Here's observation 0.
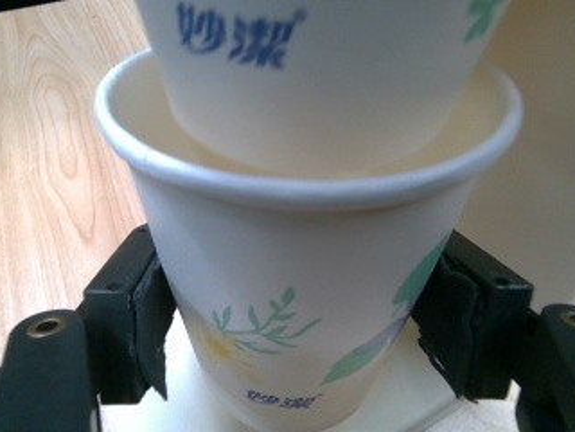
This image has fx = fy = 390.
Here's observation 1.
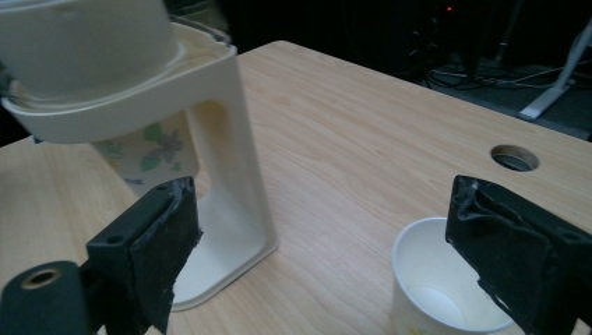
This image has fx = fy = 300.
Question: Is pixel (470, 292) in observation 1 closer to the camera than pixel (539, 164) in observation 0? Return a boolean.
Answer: False

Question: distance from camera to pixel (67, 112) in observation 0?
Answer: 9.2 inches.

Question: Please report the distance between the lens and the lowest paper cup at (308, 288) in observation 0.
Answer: 2.2 inches.

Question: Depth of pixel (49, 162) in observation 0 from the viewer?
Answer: 7.9 inches.

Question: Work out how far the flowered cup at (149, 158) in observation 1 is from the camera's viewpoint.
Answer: 7.3 inches.

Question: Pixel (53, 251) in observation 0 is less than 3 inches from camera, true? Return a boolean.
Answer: False

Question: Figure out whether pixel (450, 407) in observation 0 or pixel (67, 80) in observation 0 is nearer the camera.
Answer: Pixel (450, 407) in observation 0.

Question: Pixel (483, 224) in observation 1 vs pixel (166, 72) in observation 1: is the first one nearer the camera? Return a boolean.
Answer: True

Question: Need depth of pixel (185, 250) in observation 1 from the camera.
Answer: 3.3 inches.

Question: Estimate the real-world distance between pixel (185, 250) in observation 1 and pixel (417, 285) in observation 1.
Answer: 8.9 inches.

